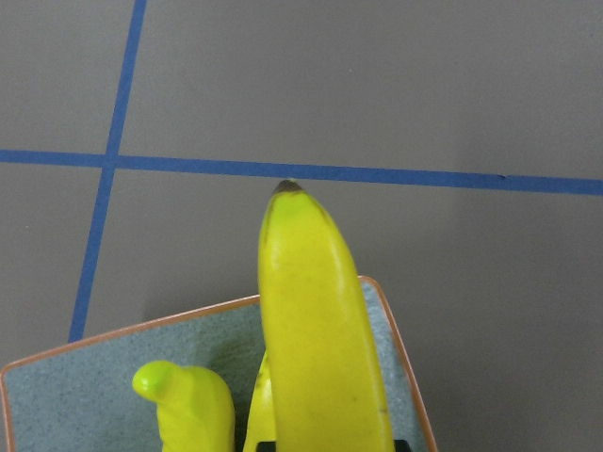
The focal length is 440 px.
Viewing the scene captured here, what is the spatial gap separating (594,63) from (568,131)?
0.05m

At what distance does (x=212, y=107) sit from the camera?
1.039ft

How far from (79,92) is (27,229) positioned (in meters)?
0.11

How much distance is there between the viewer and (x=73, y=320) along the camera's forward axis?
11.85 inches

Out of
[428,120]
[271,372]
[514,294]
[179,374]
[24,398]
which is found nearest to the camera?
[271,372]

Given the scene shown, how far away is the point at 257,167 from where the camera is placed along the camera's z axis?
0.30 meters

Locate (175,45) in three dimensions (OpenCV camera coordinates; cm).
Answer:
(-9.5, -13.8, 33.1)

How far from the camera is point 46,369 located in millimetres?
232

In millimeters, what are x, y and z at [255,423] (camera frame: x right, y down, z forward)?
(-21, 91, 202)

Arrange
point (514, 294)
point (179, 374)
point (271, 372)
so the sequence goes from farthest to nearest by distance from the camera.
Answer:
point (514, 294), point (179, 374), point (271, 372)

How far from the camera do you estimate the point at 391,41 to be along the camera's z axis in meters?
0.31

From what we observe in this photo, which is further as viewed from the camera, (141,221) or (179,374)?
(141,221)

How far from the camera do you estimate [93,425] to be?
0.772 feet

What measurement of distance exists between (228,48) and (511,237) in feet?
0.78

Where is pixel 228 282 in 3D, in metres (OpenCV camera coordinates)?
(-0.048, 0.037, 0.290)

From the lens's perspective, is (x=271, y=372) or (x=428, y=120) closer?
(x=271, y=372)

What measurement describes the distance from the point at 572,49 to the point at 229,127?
23.6 cm

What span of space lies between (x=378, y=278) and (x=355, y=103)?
0.12 m

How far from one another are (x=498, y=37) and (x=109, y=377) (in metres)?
0.32

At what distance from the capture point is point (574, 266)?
0.26 metres

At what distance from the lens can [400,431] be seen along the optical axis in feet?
0.67

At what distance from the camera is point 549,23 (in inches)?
11.51
